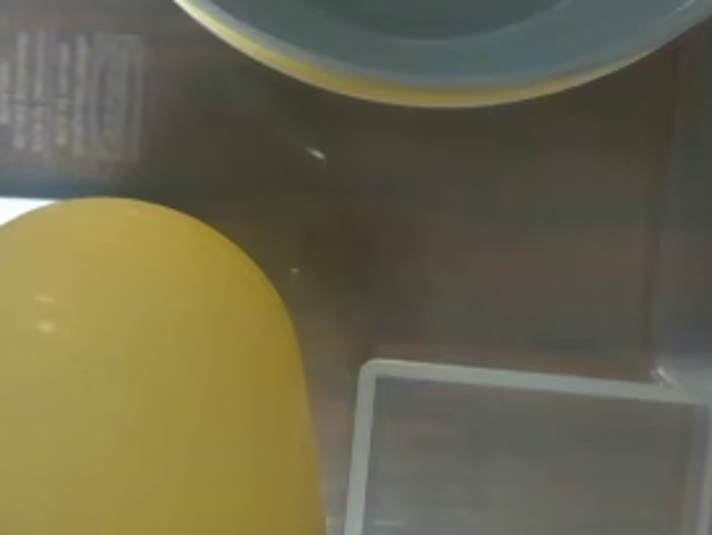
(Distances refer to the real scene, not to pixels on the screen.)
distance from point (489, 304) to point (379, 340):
1.0 in.
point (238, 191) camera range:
7.2 in.
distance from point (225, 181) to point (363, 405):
2.2 in.
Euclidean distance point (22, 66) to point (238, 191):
2.1 in.
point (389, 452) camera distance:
7.2 in.
